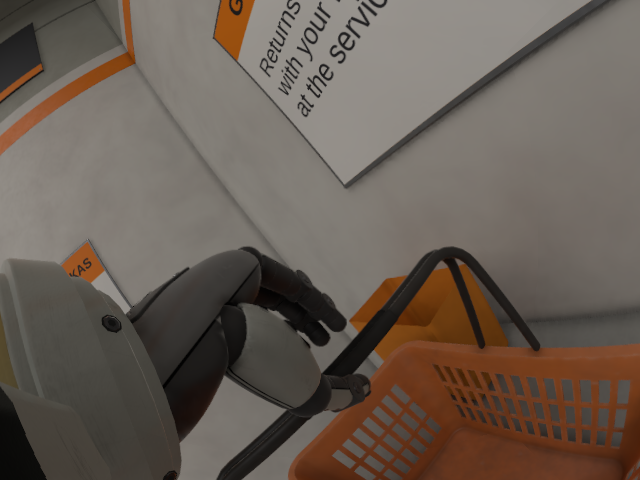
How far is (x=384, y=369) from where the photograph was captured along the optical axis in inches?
16.07

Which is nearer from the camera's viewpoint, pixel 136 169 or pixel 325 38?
pixel 325 38

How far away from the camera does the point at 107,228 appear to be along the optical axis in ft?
3.540

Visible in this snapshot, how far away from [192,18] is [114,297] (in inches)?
47.07

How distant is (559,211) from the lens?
33.0cm

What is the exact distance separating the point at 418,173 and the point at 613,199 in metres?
0.368

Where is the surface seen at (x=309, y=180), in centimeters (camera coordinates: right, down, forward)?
(-3.1, -17.4, 79.9)

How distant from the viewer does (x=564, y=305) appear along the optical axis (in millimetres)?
401

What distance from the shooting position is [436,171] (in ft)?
1.570

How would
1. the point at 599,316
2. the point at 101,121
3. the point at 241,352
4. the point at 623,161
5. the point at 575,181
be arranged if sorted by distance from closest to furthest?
the point at 241,352 < the point at 623,161 < the point at 575,181 < the point at 599,316 < the point at 101,121

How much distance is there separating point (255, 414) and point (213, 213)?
103.4cm

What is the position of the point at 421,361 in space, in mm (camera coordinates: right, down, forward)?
(168, 201, 408)

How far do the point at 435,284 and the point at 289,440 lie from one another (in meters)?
1.214

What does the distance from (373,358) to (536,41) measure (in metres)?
1.515

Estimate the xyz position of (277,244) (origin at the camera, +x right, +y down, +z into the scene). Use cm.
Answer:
(-20.6, 2.2, 133.4)

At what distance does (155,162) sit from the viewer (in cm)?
124.0

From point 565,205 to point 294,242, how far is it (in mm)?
987

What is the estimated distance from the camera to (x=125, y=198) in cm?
114.3

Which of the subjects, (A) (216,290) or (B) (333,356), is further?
(B) (333,356)

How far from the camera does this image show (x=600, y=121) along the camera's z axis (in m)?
0.207

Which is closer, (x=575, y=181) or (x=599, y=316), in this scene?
(x=575, y=181)

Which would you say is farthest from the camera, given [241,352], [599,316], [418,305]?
[418,305]

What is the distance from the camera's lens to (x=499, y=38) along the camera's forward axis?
243 millimetres
